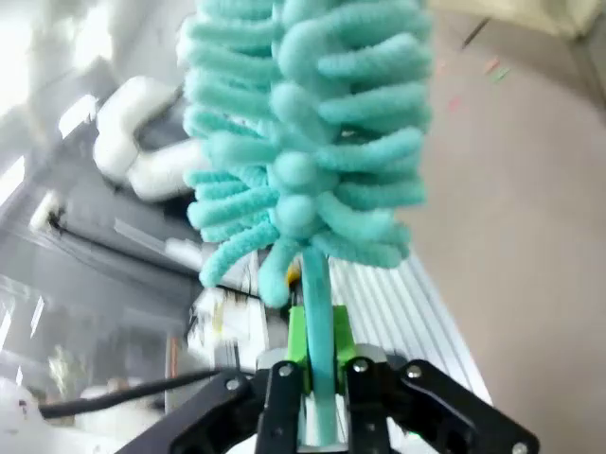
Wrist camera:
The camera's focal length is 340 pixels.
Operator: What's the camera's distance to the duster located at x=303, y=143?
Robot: 3.7 inches
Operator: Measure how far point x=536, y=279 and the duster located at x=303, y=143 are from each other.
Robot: 15.7 inches
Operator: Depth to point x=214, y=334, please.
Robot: 43.8 inches
